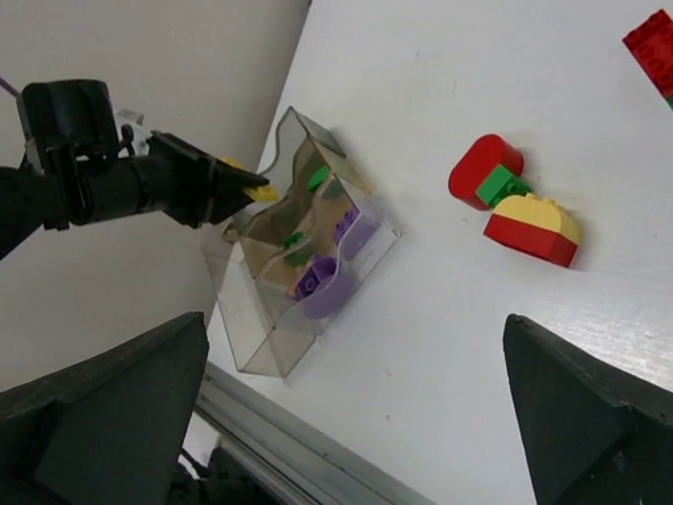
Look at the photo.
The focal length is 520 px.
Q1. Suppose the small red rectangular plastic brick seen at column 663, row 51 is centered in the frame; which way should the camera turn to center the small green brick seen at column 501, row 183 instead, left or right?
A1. Left.

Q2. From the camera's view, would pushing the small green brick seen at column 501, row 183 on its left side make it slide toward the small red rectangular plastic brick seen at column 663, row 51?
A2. Yes.

